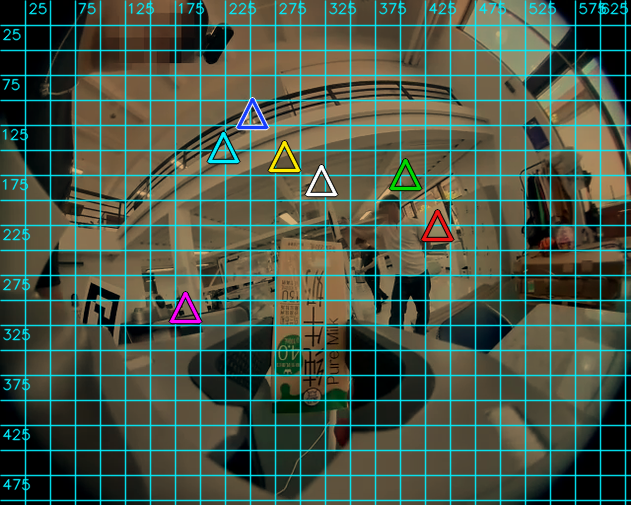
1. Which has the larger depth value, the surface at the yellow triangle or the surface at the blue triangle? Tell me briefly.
Farther: the surface at the blue triangle
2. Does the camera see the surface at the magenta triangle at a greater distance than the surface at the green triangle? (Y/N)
N
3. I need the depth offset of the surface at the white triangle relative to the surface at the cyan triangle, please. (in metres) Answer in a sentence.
The surface at the white triangle sits 1.24 meters further back.
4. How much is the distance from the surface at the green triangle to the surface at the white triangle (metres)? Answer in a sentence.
They're about 2.19 meters apart.
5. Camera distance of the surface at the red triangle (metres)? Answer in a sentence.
That's 3.76 meters.
